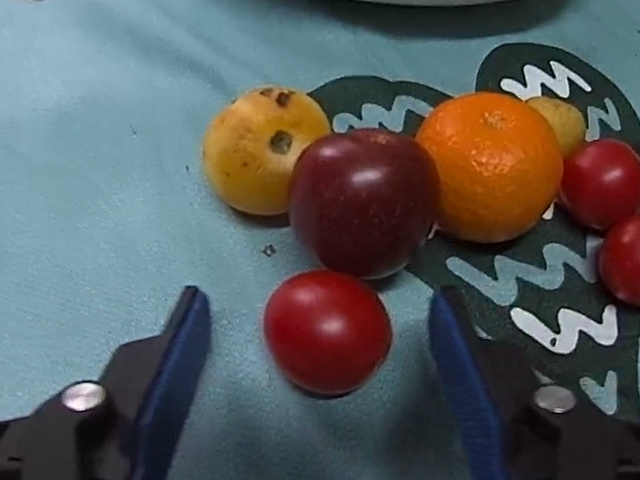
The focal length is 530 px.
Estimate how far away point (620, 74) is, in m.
0.21
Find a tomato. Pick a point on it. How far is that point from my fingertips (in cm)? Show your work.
Where the fingertips would meet: pixel (316, 299), depth ≈ 13.1 cm
Tomato: pixel (328, 330), depth ≈ 11.3 cm
Ahead = object depth - fingertip depth = 11.3 - 13.1 = -1.8 cm
Right of the fingertips ≈ 0.3 cm
Down from the fingertips ≈ 0.3 cm
Straight-line distance = √(ahead² + right² + down²) = √((-1.8)² + 0.3² + 0.3²) = 1.8 cm
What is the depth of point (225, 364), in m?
0.13
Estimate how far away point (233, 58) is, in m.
0.20
